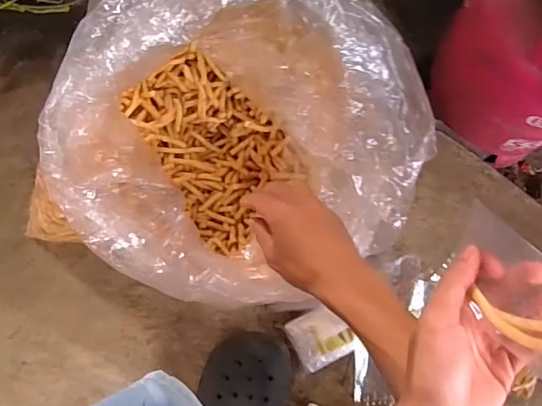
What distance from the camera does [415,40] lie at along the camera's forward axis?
2.411 feet

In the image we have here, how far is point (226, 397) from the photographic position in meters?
0.570

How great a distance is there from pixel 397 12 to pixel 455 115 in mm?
181

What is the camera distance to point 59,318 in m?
0.656

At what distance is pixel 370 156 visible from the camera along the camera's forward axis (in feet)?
1.601

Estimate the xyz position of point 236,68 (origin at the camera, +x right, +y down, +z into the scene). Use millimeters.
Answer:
(-37, -156, 556)

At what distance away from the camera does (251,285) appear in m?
0.470

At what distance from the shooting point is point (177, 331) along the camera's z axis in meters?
0.648

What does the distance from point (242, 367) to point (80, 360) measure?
0.245 m

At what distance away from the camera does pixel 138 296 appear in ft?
2.167

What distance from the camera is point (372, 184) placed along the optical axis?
49.1 centimetres

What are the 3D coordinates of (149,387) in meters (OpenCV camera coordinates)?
(-0.118, 0.175, 0.444)

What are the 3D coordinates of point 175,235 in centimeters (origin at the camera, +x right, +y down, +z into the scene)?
(-8.9, 2.9, 45.6)

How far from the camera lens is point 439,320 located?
0.271 m
